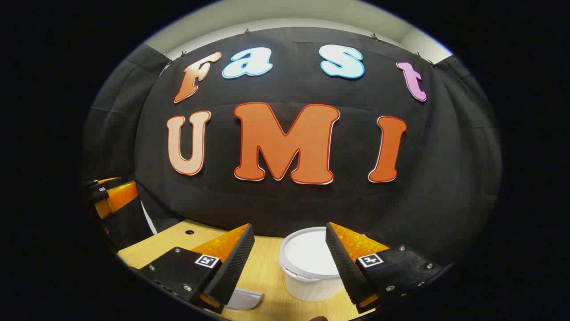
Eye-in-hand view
Please compare the spot at pixel (299,221) and the spot at pixel (311,120) and say which is nearer to the camera.
The spot at pixel (311,120)

I'd like the distance from the camera to the spot at pixel (269,99). A rough figure will do. Say it as you would aloud.
Forty-seven centimetres

What depth does the camera see the spot at pixel (344,79) at? A rough figure will do. Say it as you would aloud.
Forty-four centimetres

Estimate the true distance between the spot at pixel (374,125) and the spot at pixel (269,99). A rough figure will do. Say it as you would aloud.
Forty-one centimetres

